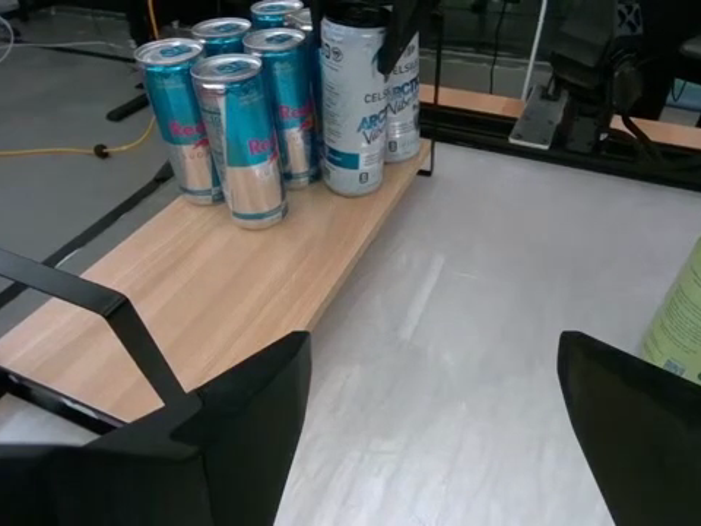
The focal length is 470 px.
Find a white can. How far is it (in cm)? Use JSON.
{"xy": [343, 56], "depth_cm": 35.7}
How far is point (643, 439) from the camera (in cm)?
7.5
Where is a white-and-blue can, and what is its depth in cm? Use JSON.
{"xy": [227, 73], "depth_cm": 33.9}
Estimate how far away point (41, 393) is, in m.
0.32
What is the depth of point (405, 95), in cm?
44.2
